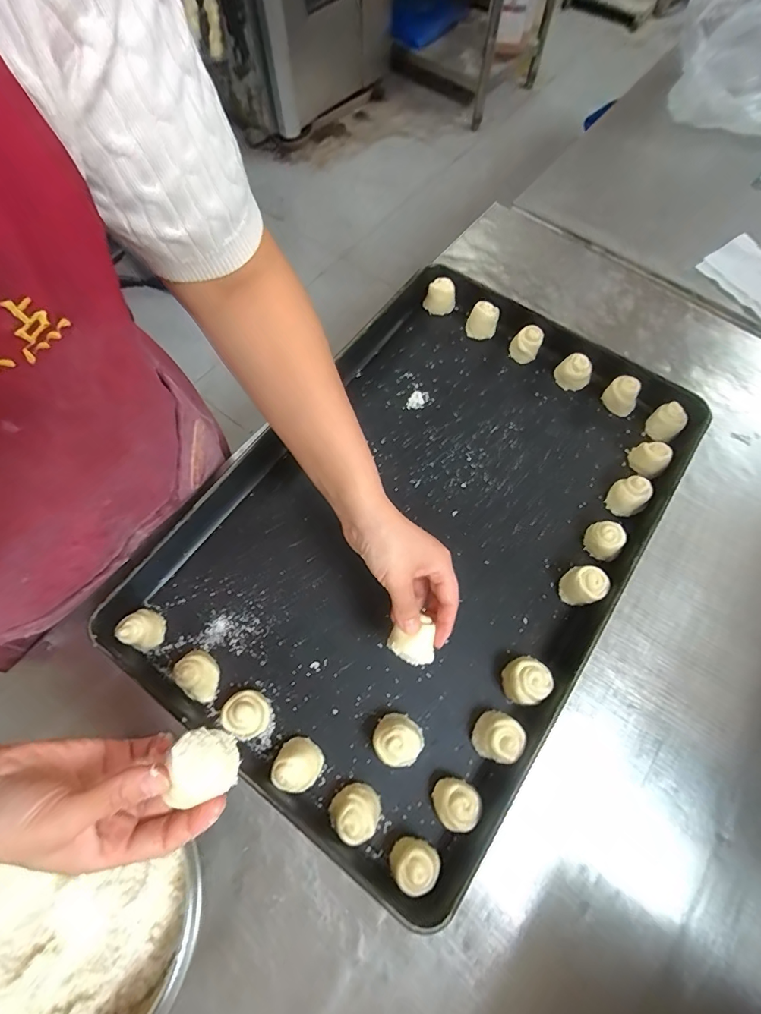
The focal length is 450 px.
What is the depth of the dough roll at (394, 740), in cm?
40.6
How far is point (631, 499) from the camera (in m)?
0.484
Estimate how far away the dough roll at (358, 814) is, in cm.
38.6
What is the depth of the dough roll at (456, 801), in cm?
38.9
